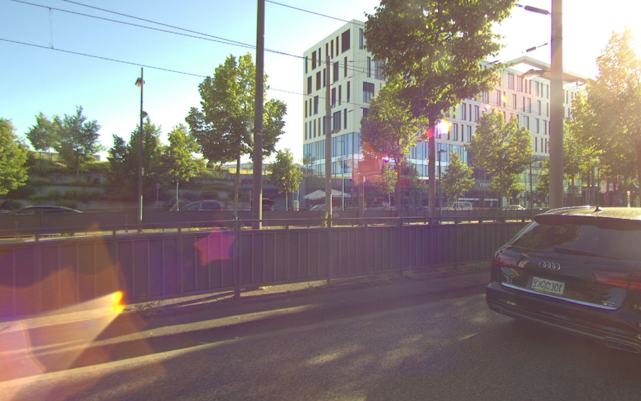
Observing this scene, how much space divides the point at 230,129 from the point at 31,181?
99.5 ft

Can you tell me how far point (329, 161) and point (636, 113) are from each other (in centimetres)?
1218

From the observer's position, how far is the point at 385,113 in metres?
22.1

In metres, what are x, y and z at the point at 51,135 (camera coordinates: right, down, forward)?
(-32.69, -7.57, 46.12)

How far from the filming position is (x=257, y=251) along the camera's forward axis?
517 centimetres

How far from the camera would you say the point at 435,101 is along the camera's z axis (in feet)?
24.1

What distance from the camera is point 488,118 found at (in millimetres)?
28207

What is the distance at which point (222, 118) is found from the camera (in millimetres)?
15381

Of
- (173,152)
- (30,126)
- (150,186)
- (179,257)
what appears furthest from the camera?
(30,126)

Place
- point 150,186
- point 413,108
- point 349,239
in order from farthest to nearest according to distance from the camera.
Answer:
point 150,186 > point 413,108 > point 349,239

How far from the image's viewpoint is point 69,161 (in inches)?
1587

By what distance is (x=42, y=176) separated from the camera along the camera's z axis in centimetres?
3656

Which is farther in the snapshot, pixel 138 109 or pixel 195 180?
pixel 195 180

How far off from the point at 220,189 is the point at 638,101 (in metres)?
42.8

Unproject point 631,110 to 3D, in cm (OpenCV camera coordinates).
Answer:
(946, -264, 1193)

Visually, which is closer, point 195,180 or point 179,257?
point 179,257

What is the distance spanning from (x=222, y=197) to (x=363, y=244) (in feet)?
138

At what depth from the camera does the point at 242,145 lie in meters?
16.4

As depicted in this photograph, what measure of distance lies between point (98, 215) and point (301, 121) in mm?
50307

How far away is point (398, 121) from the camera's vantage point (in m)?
21.5

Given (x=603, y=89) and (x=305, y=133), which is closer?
(x=603, y=89)

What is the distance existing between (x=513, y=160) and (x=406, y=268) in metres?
24.8

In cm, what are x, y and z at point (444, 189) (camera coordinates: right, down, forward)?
(1391, -119, 4346)
